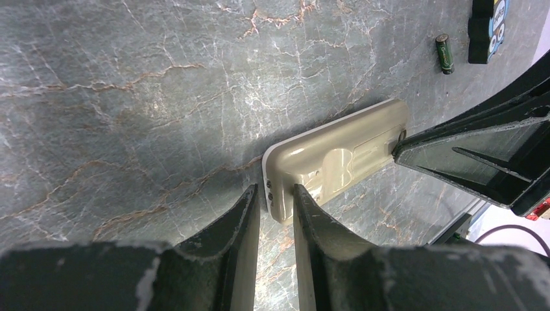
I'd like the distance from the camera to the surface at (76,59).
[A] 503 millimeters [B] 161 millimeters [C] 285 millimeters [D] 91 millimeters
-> [D] 91 millimeters
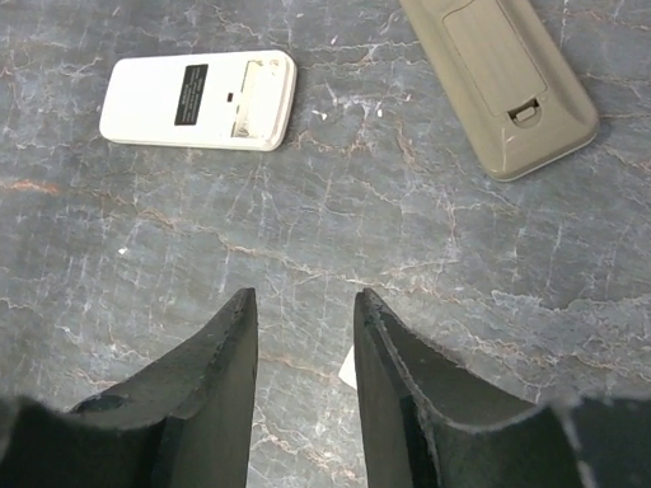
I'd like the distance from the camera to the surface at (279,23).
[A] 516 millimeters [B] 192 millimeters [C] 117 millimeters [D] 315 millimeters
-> [D] 315 millimeters
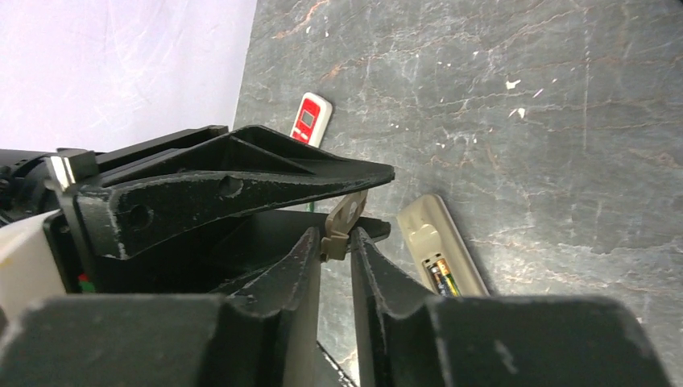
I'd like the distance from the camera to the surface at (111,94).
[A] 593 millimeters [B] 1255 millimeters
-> [A] 593 millimeters
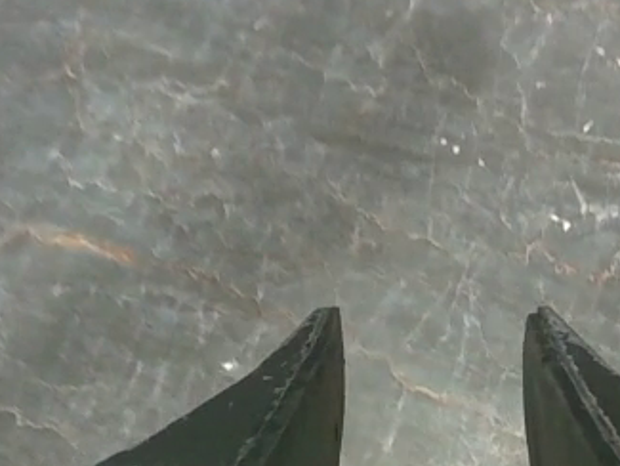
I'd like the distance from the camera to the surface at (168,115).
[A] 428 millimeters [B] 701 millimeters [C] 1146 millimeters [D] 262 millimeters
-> [A] 428 millimeters
